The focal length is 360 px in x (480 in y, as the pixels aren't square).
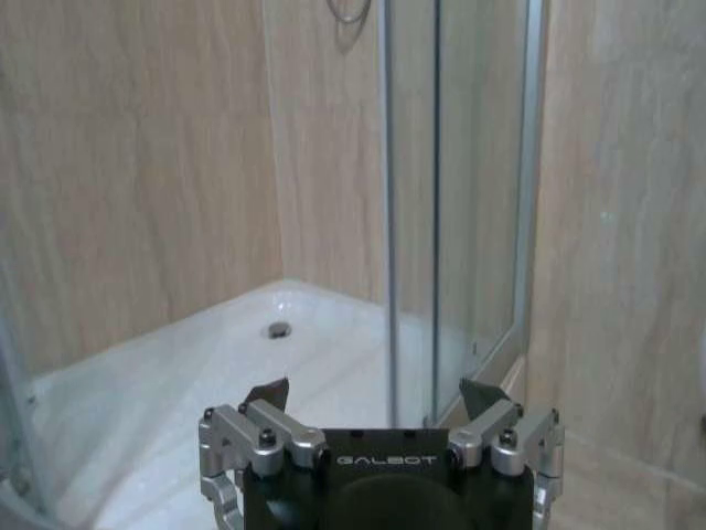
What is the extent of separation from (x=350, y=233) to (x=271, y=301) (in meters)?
0.299

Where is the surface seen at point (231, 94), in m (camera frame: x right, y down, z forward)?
(-0.353, -0.377, 1.027)

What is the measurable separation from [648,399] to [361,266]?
2.310 feet

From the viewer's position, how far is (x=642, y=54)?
61.3 cm

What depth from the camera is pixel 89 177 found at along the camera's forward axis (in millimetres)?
816

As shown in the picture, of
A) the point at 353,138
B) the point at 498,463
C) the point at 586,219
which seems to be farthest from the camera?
the point at 353,138

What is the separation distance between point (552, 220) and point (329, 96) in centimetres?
65.0

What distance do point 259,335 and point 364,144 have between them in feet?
1.617

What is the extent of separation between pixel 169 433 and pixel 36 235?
43.7 cm

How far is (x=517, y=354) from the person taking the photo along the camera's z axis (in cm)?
74.7

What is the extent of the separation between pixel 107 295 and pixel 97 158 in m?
0.241

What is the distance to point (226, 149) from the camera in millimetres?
1036

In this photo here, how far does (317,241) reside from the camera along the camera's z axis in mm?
1177

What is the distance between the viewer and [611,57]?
2.102 ft

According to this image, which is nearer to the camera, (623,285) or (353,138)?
(623,285)

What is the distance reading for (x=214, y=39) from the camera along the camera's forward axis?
0.978 metres

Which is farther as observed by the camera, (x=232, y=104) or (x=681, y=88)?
(x=232, y=104)

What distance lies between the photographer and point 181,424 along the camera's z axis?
2.343 ft

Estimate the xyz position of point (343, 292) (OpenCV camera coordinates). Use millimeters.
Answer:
(-34, 53, 1140)

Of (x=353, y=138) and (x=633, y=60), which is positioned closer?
(x=633, y=60)

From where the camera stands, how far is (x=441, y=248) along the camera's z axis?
17.99 inches

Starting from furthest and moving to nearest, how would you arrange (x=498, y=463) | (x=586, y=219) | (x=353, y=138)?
(x=353, y=138) → (x=586, y=219) → (x=498, y=463)

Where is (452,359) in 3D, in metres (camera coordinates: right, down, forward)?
(0.143, 0.098, 0.519)
